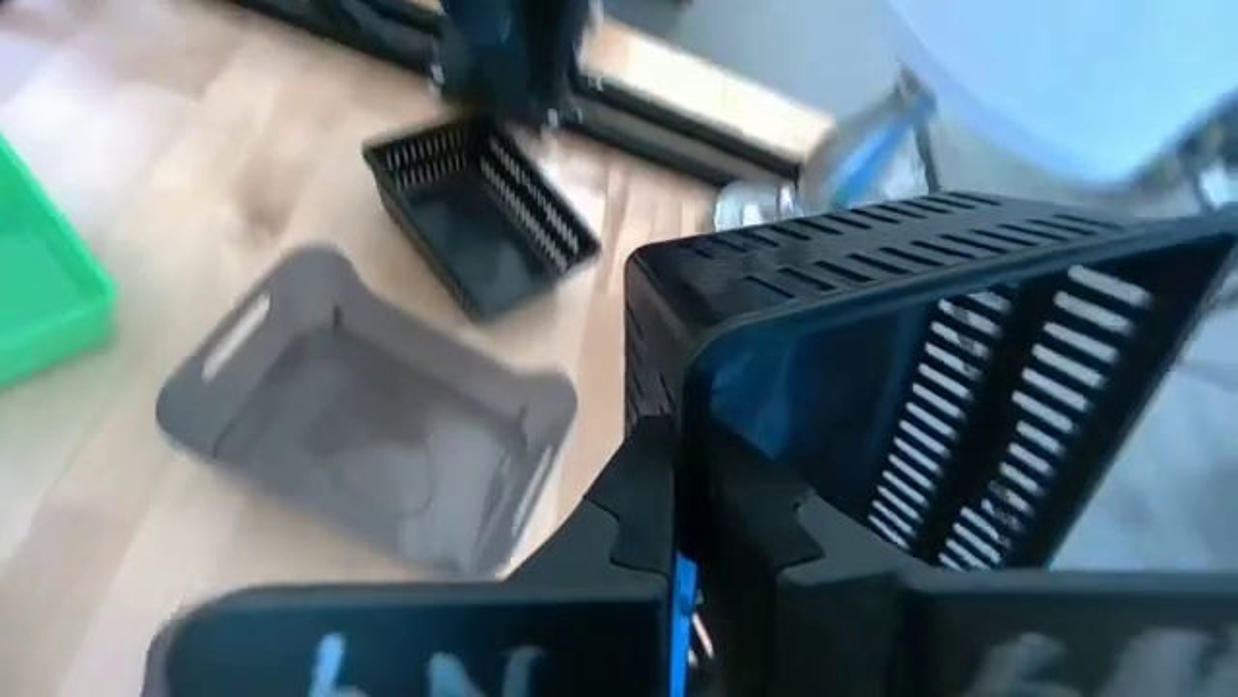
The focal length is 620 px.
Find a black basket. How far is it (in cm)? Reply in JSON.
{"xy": [500, 235], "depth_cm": 51.9}
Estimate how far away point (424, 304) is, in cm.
47.7
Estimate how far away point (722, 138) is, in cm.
67.1
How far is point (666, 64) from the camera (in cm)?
71.9
